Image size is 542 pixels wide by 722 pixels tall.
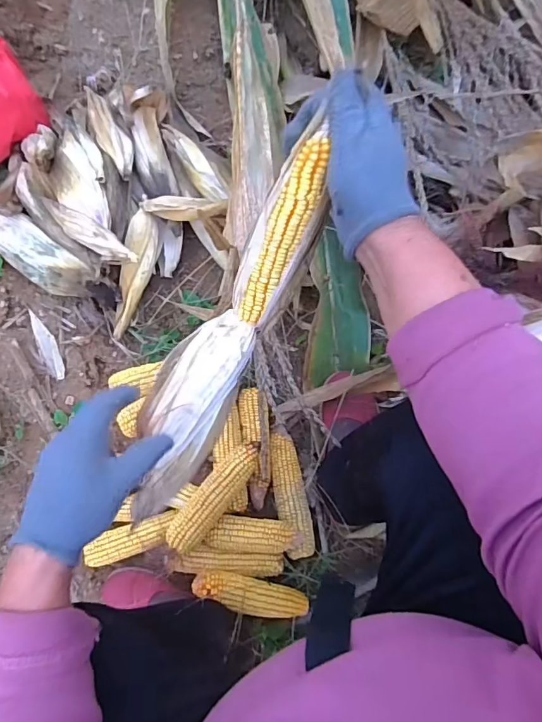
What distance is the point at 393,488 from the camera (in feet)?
1.53

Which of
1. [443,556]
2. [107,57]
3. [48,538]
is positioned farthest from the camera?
[107,57]

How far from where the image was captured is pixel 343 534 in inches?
31.20

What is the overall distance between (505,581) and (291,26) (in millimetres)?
877

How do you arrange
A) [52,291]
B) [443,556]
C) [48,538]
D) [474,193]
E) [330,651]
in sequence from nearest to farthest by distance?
[48,538] → [330,651] → [443,556] → [474,193] → [52,291]

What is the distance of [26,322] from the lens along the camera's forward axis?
756 mm

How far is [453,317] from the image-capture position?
1.092 ft

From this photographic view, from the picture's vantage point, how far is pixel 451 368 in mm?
333

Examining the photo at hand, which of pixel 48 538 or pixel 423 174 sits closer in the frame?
pixel 48 538

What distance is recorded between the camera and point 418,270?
33.9 centimetres

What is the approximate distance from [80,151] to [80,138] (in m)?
0.04

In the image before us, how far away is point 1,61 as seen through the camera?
2.391 ft

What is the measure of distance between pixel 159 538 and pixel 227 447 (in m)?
0.17

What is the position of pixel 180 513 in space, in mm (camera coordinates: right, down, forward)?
(-136, 223, 662)

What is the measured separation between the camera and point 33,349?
2.432 ft

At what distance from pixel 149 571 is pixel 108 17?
106.3 centimetres

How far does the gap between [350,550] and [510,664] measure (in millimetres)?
540

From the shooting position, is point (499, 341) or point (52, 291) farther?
point (52, 291)

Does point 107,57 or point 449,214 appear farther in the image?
point 107,57

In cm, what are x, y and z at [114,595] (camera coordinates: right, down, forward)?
(-24.0, 35.6, 67.6)

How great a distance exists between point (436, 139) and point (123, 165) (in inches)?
18.56

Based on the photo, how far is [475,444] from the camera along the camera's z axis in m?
0.33

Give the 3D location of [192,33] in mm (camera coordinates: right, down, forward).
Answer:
(-152, -609, 865)
